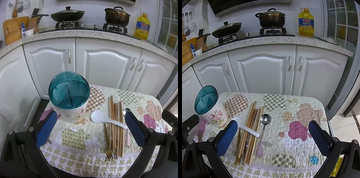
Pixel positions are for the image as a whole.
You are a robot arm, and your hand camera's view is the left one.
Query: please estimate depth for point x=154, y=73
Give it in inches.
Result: 21.8
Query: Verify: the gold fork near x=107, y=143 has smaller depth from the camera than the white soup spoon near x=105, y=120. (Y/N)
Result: Y.
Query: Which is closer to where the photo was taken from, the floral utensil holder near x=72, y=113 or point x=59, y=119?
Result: floral utensil holder near x=72, y=113
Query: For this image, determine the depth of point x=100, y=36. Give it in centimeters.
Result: 40.7
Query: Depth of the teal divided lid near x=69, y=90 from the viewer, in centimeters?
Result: 28.3
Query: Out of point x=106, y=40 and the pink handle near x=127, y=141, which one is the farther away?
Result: point x=106, y=40
